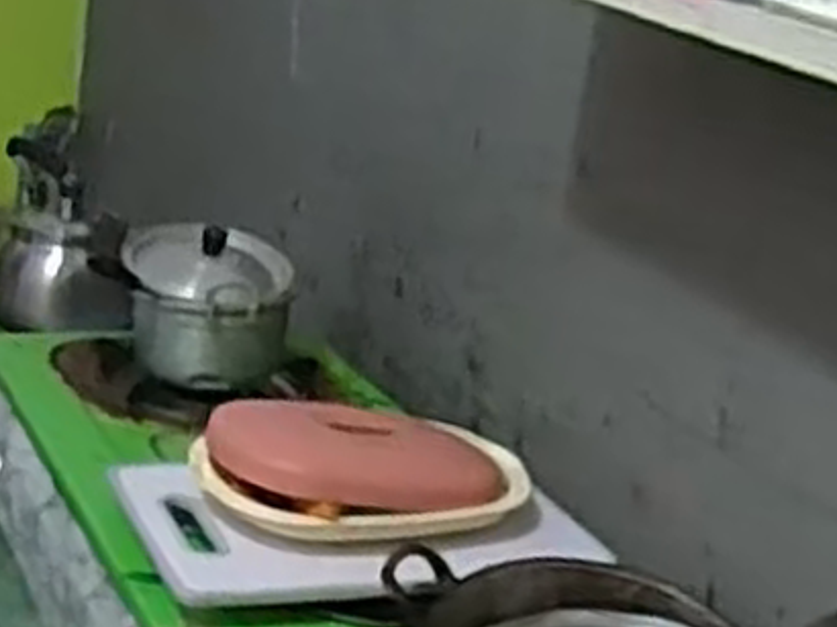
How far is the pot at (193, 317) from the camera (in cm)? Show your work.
Edges: (94, 266), (294, 266)
Actual size ≈ 20.7 cm
Size in pixels = 294 - 94 = 200 px
Focal length ≈ 1520 px
Depth = focal length · actual size / size in pixels = 1520 · 20.7 / 200 = 157.3 cm
